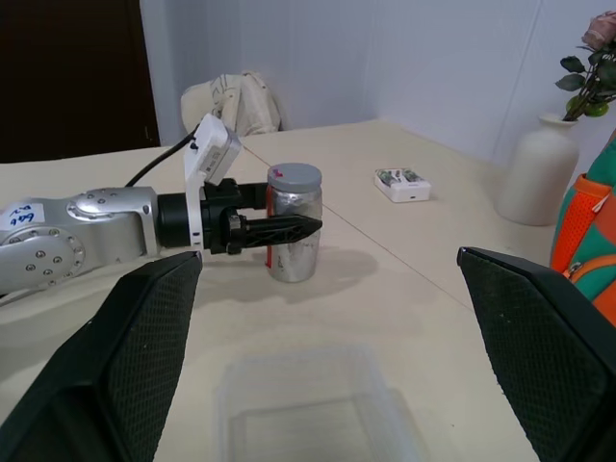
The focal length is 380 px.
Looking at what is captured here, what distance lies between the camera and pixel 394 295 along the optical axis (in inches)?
14.75

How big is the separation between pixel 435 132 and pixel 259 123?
2.109ft

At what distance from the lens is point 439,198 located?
22.44 inches

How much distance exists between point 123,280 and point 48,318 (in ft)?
1.041

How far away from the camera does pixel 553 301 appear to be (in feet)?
0.225

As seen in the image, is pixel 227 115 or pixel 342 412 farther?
pixel 227 115

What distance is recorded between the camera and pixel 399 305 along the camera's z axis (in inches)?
14.26

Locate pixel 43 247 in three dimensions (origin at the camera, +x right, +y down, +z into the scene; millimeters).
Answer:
(-178, 14, 262)

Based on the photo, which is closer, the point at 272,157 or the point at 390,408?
the point at 390,408

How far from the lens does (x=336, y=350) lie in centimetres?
31.1

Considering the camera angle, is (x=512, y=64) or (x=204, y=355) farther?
(x=512, y=64)

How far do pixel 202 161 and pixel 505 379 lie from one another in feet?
0.847

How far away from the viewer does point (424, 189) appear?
1.811 ft

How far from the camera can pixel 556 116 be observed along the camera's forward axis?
494 millimetres

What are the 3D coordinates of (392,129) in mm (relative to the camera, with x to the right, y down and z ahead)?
(212, -227, 873)

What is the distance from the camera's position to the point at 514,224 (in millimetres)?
512

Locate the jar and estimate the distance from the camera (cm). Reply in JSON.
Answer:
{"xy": [296, 260], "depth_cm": 36.9}

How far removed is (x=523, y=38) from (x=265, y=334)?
2.129 feet
